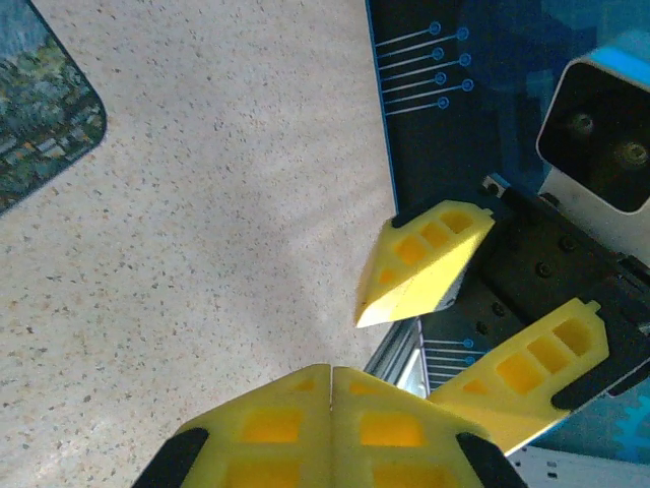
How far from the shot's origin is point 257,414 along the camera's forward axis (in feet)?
0.23

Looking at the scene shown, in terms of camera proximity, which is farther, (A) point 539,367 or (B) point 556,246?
(B) point 556,246

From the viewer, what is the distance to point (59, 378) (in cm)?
19.5

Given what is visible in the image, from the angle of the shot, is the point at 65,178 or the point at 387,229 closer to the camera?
the point at 387,229

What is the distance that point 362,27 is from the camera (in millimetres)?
575

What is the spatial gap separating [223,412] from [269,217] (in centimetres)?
29.4

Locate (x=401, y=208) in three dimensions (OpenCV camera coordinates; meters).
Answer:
(0.139, -0.063, 0.719)

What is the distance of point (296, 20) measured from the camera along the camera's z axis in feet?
1.36

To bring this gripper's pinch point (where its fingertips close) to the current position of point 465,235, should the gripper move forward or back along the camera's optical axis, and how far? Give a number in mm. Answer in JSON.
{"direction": "forward", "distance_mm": 57}

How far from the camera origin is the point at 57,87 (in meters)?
0.13

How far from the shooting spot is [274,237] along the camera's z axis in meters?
0.36

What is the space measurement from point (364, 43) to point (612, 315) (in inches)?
21.87

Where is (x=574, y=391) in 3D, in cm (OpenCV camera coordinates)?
(7.3, 4.3, 11.4)

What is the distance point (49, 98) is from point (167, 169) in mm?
131

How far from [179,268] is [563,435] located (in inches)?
27.35

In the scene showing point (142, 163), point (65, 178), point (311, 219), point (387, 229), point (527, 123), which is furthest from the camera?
point (527, 123)

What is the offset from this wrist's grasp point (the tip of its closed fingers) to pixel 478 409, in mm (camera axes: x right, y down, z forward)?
(43, 14, 21)

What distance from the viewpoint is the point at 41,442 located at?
7.37 inches

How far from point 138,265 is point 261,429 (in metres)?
0.20

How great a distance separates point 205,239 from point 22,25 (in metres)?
0.18

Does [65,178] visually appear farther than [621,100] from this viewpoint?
Yes

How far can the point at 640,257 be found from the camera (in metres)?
0.15

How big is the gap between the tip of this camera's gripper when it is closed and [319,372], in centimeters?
1.2

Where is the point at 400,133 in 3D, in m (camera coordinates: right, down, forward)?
(0.128, -0.186, 0.670)

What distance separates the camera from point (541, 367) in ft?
0.39

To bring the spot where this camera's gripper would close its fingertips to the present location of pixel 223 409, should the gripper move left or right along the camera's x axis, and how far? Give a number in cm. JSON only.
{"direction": "left", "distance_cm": 1.9}

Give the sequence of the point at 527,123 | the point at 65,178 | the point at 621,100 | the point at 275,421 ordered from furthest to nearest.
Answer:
1. the point at 527,123
2. the point at 65,178
3. the point at 621,100
4. the point at 275,421
